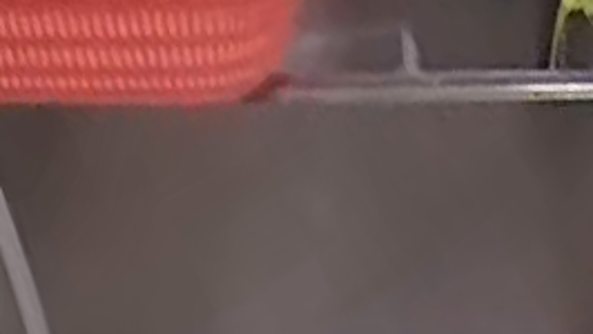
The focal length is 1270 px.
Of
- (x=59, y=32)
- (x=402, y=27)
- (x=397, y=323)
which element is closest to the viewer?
(x=59, y=32)

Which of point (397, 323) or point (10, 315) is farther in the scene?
point (397, 323)

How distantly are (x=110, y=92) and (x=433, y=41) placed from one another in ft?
2.293

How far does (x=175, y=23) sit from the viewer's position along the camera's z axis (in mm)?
896

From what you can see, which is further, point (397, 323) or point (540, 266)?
point (397, 323)

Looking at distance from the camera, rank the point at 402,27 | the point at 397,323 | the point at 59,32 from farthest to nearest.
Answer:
the point at 402,27
the point at 397,323
the point at 59,32

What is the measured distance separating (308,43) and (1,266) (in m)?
0.503

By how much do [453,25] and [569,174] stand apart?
627 mm

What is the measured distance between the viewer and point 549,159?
0.986 m

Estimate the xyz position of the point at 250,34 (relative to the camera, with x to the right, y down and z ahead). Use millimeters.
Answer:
(-33, -98, 957)

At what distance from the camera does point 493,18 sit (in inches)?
64.93

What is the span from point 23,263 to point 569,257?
42.0cm

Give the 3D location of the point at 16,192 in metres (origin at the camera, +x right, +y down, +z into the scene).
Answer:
(-0.219, 0.021, 1.026)

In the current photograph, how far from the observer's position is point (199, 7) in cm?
90.7

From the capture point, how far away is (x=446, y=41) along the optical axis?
157.4cm

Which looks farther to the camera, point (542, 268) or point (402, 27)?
point (402, 27)

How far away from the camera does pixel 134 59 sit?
0.913m

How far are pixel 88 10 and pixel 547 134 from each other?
0.360m

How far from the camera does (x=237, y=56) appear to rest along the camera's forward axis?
951mm

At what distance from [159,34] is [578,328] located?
0.407m

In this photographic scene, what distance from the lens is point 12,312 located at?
0.995 m

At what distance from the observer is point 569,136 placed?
0.984 m

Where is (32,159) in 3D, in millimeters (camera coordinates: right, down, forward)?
(-203, -6, 1006)
